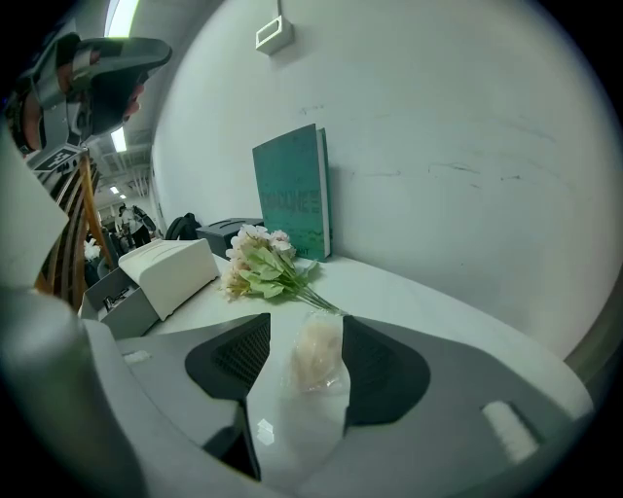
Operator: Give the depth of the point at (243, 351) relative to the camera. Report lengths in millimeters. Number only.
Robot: 64
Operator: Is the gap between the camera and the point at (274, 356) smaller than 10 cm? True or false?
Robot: False.
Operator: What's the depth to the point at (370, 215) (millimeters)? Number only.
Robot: 258
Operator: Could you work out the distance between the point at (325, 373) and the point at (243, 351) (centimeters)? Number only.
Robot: 7.0
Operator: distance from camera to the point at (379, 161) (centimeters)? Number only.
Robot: 21.7
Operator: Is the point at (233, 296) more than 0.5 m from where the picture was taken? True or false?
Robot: False.
